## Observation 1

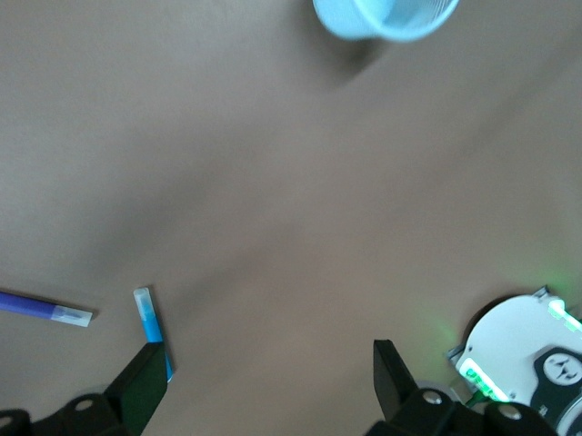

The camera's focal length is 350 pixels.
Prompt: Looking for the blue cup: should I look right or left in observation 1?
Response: Right

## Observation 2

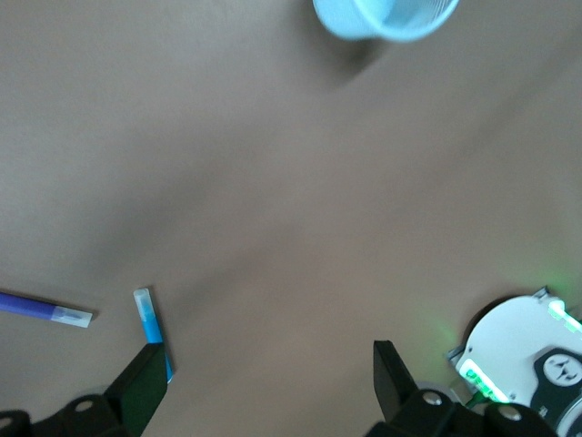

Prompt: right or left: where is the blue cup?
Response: Right

